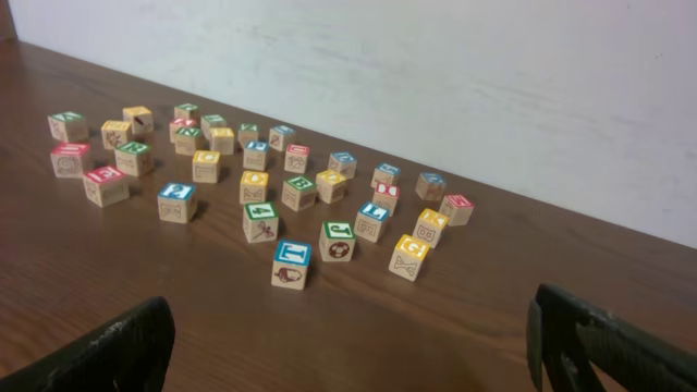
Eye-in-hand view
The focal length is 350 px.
required lateral move for the blue-edged cube at (x=291, y=265)	left
the yellow-faced cube at (x=411, y=258) L/R of the gripper	right
the blue-edged cube at (x=291, y=265) forward distance from tips along the tool axis (inches)	7
